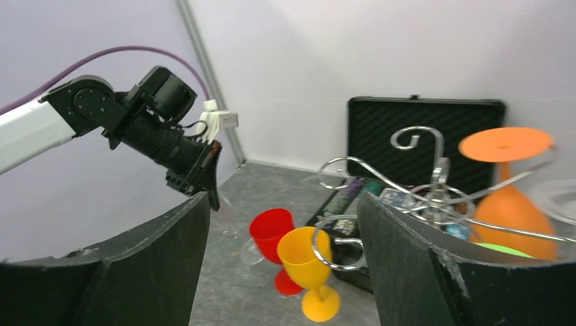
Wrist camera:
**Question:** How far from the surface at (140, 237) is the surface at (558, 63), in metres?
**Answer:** 0.695 metres

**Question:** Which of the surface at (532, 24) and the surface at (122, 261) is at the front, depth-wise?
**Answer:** The surface at (122, 261)

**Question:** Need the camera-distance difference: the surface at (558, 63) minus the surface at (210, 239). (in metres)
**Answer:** -0.292 metres

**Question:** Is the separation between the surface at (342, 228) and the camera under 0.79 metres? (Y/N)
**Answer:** Y

